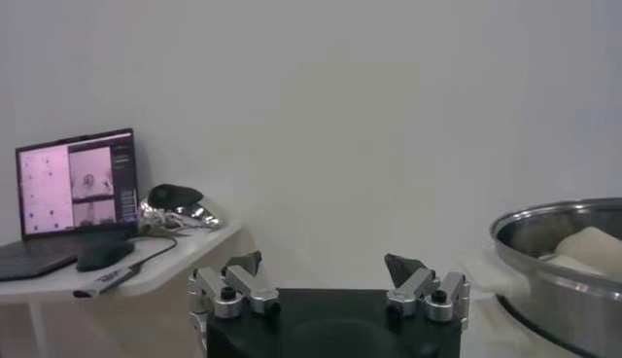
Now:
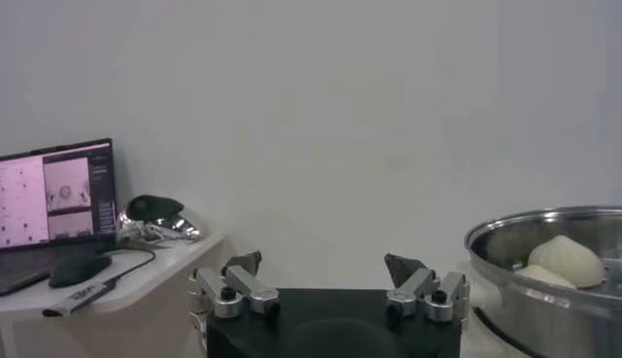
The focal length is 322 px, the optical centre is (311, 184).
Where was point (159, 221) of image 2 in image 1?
[179, 209]
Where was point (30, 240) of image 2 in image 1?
[56, 227]
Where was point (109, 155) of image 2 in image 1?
[130, 144]
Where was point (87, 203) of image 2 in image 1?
[110, 192]
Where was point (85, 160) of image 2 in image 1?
[107, 149]
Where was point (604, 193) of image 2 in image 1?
out of view
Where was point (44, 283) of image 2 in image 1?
[71, 267]
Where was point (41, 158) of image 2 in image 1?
[66, 147]
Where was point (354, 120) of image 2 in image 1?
[373, 109]
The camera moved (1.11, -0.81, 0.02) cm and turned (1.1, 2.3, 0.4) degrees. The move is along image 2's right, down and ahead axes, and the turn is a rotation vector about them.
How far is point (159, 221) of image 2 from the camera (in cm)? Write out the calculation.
In image 1: (179, 209)
Lens distortion: small
Corrected for the turn = (179, 209) rotated by (-1.1, -2.3, -0.4) degrees = (164, 217)
Parallax in x = 164 - 159 = 5 px, too small to triangulate
Depth ≈ 69.4 cm
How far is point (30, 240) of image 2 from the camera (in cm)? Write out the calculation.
In image 1: (56, 227)
Lens distortion: small
Corrected for the turn = (56, 227) rotated by (-1.1, -2.3, -0.4) degrees = (34, 237)
Parallax in x = 34 - 30 = 4 px, too small to triangulate
Depth ≈ 80.5 cm
